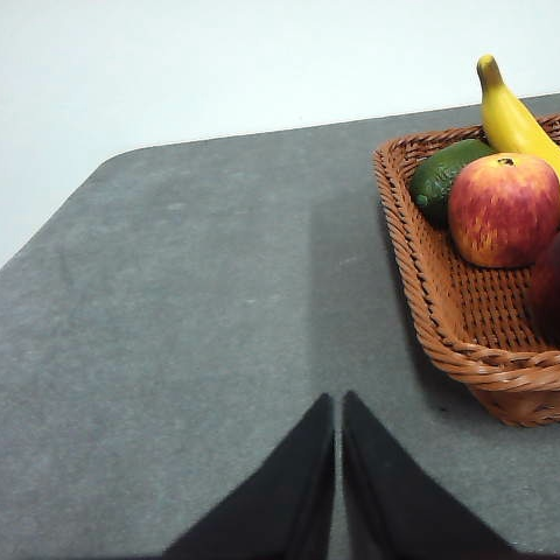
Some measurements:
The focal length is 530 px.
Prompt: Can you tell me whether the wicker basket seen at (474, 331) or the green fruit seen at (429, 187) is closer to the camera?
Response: the wicker basket

